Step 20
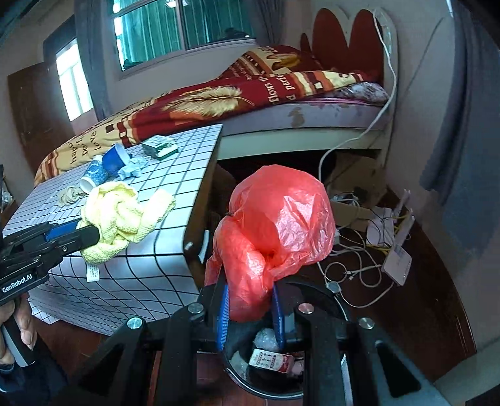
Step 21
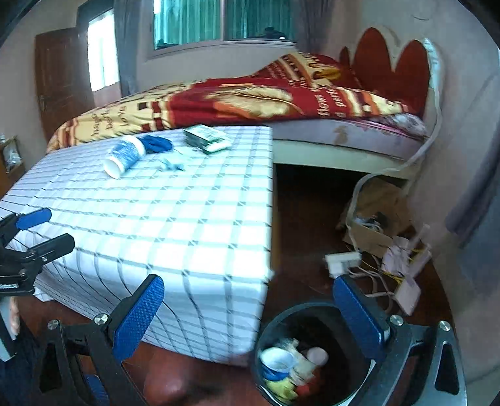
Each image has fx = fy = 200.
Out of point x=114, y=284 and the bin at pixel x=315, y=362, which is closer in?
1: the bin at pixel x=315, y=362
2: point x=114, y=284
2
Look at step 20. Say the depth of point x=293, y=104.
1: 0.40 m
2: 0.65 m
2
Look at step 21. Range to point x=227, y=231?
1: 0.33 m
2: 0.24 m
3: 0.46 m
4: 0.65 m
2
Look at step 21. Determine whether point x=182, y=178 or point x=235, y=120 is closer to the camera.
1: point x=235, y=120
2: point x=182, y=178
2
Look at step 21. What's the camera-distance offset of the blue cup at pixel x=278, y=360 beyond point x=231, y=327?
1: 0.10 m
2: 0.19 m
1
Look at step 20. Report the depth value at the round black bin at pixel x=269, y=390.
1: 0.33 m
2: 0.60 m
1
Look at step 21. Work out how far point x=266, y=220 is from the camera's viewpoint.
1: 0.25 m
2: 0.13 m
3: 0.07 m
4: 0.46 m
1
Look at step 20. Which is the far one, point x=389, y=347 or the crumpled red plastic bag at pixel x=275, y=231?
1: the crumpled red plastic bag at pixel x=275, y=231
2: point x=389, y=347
1
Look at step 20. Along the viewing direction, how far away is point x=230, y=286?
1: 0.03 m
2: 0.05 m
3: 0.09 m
3
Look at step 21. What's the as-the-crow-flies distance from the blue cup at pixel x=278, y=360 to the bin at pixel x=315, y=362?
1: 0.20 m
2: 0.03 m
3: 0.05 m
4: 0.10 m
4
